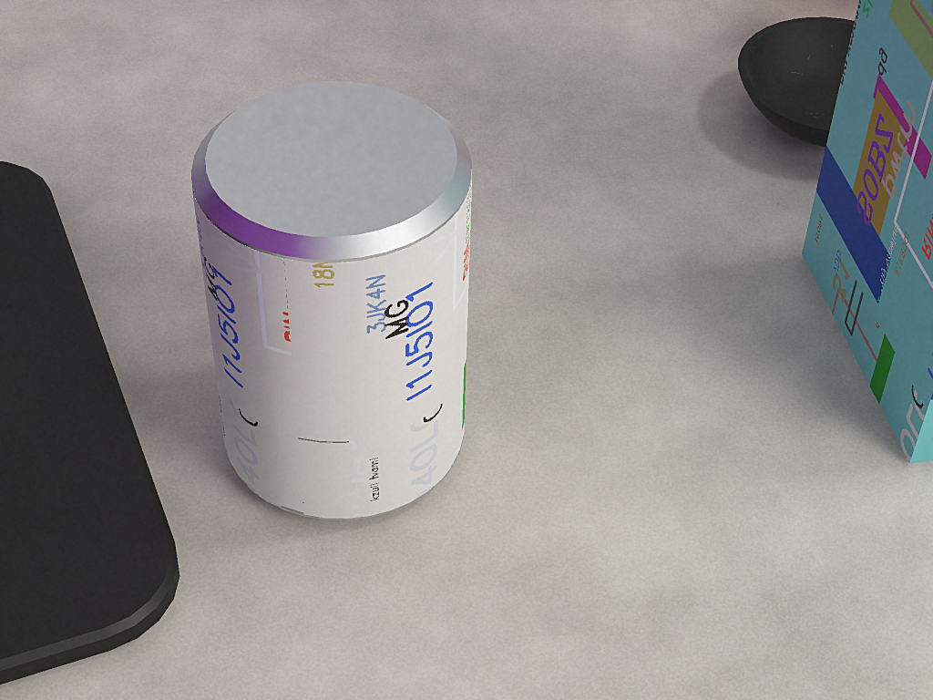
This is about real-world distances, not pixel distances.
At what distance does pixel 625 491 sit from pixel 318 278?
5.26 inches

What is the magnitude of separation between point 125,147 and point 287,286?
0.717 feet

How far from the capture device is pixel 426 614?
0.45m

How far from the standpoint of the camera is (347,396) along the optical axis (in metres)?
0.43

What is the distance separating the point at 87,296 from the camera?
52.7cm

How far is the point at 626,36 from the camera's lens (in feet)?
2.15

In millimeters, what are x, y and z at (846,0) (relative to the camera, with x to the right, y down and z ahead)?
(162, -149, 680)

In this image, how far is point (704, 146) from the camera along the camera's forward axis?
605 millimetres

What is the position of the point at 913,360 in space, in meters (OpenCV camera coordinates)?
(0.135, 0.003, 0.481)

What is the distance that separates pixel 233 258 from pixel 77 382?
0.11m

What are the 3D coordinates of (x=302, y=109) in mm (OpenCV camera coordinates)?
(-45, -65, 433)

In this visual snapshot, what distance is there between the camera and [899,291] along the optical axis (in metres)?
0.48

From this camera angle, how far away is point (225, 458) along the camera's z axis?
48.9 centimetres

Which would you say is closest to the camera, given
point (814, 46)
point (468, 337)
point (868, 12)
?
point (868, 12)

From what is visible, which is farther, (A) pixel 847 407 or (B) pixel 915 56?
(A) pixel 847 407

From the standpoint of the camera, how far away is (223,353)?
1.449ft

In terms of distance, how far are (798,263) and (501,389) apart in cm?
12.3

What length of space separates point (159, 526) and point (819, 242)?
0.792ft

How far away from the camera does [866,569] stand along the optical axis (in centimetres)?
46.5

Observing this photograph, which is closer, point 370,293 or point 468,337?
point 370,293

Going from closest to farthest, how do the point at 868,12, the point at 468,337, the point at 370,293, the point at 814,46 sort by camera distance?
the point at 370,293
the point at 868,12
the point at 468,337
the point at 814,46
